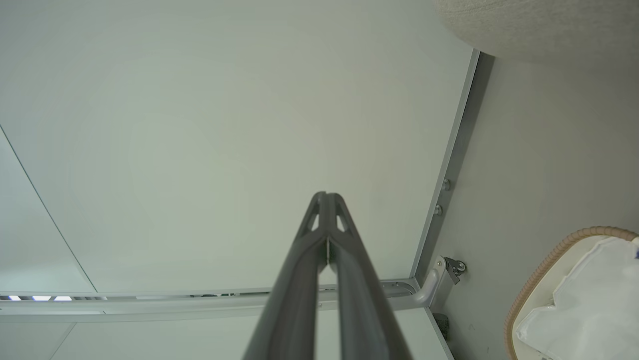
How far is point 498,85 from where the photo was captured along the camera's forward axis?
0.59 metres

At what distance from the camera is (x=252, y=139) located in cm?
61.9

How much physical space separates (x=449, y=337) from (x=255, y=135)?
886 mm

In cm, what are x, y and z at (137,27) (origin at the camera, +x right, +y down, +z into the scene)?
(-37.3, -31.3, 48.2)

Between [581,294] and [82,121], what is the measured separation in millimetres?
1006

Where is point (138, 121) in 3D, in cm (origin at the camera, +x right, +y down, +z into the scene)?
(-42.5, -13.9, 56.5)

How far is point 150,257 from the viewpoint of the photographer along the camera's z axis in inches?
29.63

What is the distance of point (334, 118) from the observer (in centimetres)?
61.7

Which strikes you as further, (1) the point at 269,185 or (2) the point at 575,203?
(1) the point at 269,185

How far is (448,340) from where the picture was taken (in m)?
0.80

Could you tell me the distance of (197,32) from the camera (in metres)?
0.50

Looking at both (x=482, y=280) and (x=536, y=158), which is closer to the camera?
(x=536, y=158)

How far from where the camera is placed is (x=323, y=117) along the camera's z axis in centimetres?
61.5

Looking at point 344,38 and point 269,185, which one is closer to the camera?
point 344,38

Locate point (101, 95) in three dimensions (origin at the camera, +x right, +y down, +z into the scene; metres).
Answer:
(-0.488, -0.190, 0.529)

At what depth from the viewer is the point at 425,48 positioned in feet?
1.82

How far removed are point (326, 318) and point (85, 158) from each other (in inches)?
31.15

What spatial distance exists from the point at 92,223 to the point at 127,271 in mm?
197

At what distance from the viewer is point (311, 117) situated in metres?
0.61

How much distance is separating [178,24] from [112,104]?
0.24 metres

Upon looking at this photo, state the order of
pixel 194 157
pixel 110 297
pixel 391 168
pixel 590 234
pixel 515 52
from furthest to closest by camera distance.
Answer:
pixel 110 297
pixel 391 168
pixel 194 157
pixel 590 234
pixel 515 52

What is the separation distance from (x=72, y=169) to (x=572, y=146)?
1099 millimetres

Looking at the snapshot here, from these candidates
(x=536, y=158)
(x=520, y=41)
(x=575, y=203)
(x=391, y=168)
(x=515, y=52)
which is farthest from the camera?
(x=391, y=168)
